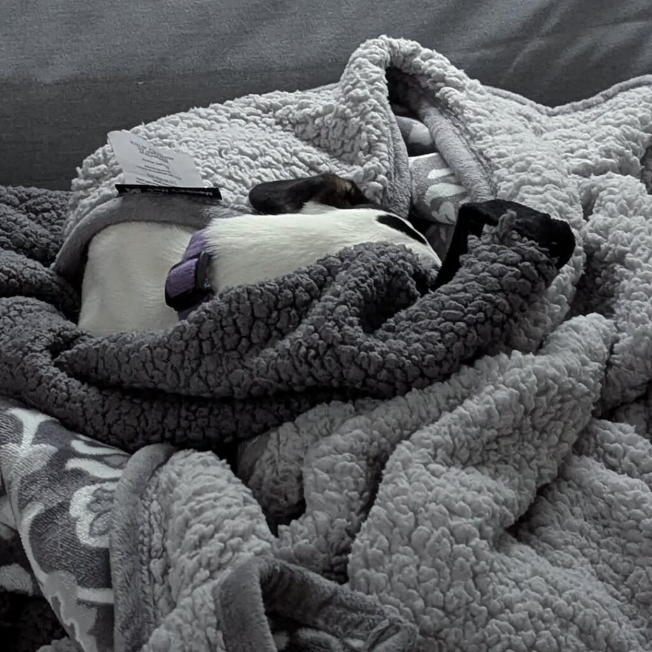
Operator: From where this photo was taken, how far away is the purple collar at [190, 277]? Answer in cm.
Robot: 84.1 centimetres or so.
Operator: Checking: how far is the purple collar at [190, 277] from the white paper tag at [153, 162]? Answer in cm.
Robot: I get 12.0 centimetres.
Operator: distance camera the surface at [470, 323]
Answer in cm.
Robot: The surface at [470, 323] sits about 77.5 centimetres away.
